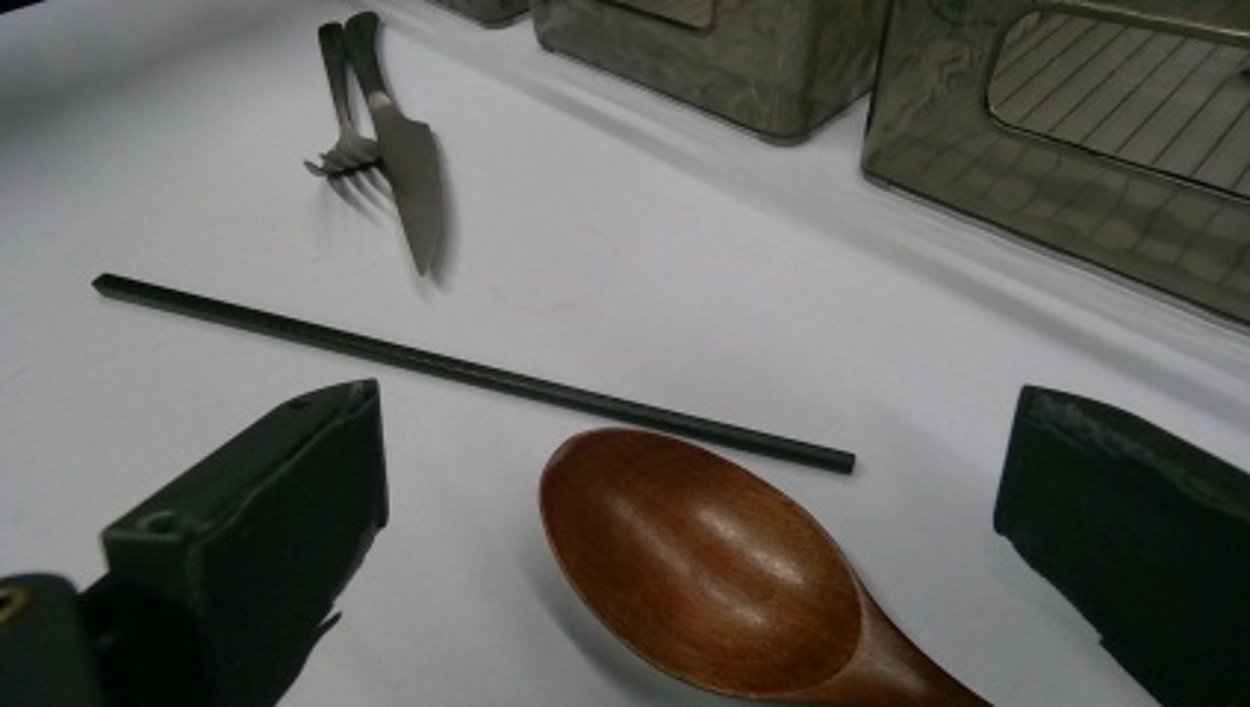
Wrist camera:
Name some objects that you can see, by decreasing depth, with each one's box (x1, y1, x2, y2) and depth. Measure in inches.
metal fork: [304, 24, 380, 177], 9.8 in
table knife: [345, 12, 442, 274], 9.5 in
translucent gray plastic bin: [531, 0, 884, 144], 8.1 in
translucent gray plastic bin: [864, 0, 1250, 327], 7.9 in
brown wooden spoon: [540, 430, 988, 707], 4.5 in

